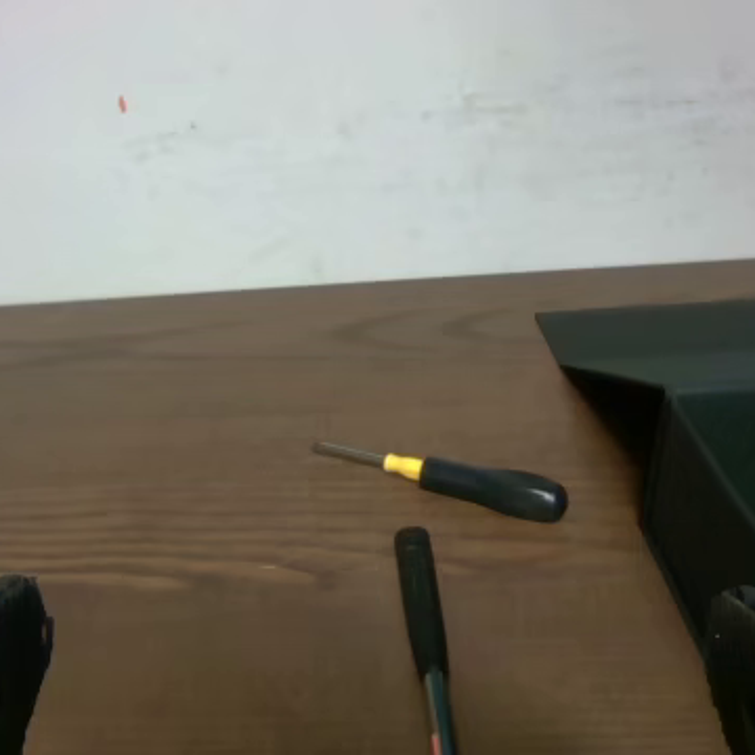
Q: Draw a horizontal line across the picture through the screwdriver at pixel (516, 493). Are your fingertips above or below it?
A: Below.
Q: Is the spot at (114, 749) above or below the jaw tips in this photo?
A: Below.
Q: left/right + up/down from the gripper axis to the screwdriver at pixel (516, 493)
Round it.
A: Right: 7 centimeters, then down: 13 centimeters.
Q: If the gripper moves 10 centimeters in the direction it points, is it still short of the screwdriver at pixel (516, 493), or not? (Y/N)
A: Y.
